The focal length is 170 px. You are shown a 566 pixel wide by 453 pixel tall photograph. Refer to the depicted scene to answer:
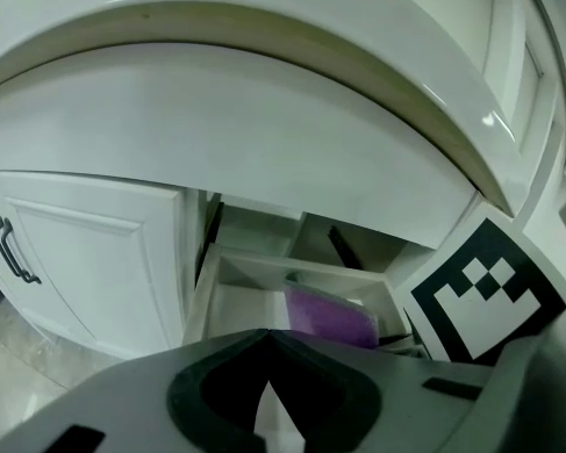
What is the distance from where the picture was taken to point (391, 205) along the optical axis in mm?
139

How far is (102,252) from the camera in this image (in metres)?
0.115

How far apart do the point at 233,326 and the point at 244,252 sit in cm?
8.2

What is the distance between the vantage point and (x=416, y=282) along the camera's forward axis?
0.687 ft

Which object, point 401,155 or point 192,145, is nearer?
point 192,145

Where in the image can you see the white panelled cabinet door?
(91, 263)

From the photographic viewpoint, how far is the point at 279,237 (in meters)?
0.664

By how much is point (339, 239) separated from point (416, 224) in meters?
0.232

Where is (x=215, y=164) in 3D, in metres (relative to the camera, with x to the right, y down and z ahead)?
(-0.041, -0.039, 0.102)

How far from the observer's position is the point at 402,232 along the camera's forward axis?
0.160 m

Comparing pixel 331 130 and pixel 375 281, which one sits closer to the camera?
pixel 331 130

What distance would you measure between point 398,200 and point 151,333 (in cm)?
34.3

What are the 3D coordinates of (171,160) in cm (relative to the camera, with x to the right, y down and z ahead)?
(-6.8, -4.3, 9.5)

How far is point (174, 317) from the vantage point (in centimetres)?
17.2

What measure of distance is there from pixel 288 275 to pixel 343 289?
3.51 inches

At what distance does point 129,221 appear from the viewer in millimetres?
107

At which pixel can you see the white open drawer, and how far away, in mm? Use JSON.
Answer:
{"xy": [241, 296], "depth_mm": 193}

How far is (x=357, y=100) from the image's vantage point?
92 mm

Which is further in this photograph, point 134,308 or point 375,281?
point 375,281
